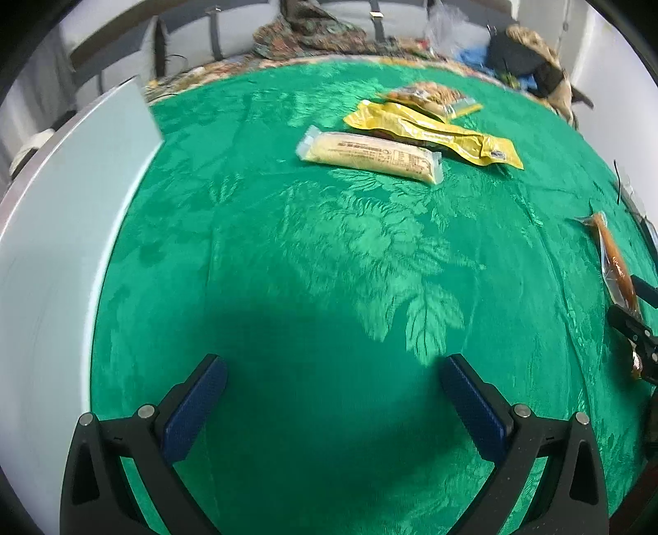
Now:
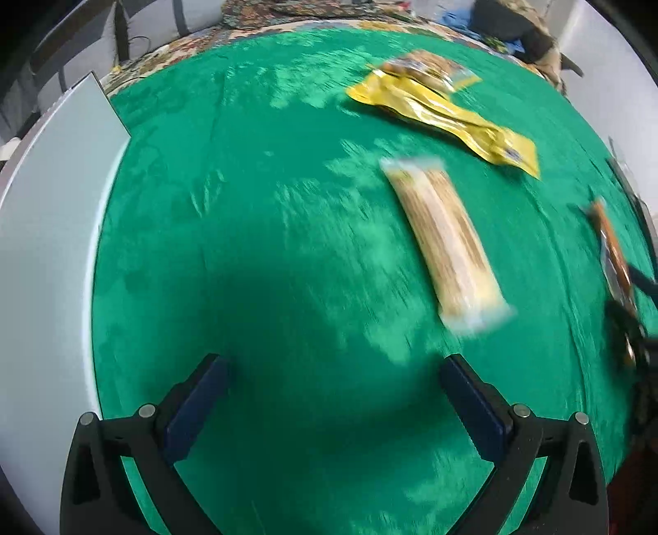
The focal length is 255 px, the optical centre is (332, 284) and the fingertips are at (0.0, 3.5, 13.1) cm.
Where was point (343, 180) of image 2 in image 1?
[342, 185]
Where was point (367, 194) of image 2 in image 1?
[361, 195]
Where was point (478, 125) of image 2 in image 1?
[465, 134]
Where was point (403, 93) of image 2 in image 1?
[395, 116]
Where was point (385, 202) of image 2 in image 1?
[377, 201]
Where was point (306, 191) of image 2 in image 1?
[308, 192]
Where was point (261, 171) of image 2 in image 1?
[272, 174]
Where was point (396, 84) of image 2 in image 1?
[390, 110]
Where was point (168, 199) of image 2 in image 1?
[190, 191]
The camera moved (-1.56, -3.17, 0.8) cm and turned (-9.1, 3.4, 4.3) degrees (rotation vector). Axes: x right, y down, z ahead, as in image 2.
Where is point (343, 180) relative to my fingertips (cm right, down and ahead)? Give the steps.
In image 1: (342, 185)
Lens distortion: small
With the camera's turn undone = (342, 185) rotated by (9.1, -3.4, -4.3) degrees = (317, 135)
Disparity in y = 135 - 180 = -45 px
Pixels from centre = 135 - 284 = -149 px
Depth = (focal length * move down - pixels from centre * move ahead) / disparity = (255 * (-3.17) - (-149) * 0.8) / (-45) = (-808.35 - (-119.2)) / (-45) = -689.15 / (-45) = 15.3 cm
Right of the camera: about 0.7 cm
Down from the camera: about -6.6 cm
Offset = (right, down, depth) - fingertips = (0.7, -6.6, 15.3) - (0.0, 3.5, 13.1) = (0.7, -10.1, 2.2) cm
Would the fingertips close on that exact spot? no
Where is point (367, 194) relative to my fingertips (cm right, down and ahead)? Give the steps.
In image 1: (361, 195)
Lens distortion: small
With the camera's turn undone = (361, 195) rotated by (9.1, -3.4, -4.3) degrees = (339, 145)
Disparity in y = 145 - 194 = -49 px
Pixels from centre = 145 - 284 = -139 px
Depth = (focal length * move down - pixels from centre * move ahead) / disparity = (255 * (-3.17) - (-139) * 0.8) / (-49) = (-808.35 - (-111.2)) / (-49) = -697.15 / (-49) = 14.2 cm
Right of the camera: about 2.0 cm
Down from the camera: about -5.2 cm
Offset = (right, down, depth) - fingertips = (2.0, -5.2, 14.2) - (0.0, 3.5, 13.1) = (2.0, -8.7, 1.1) cm
Would the fingertips close on that exact spot? no
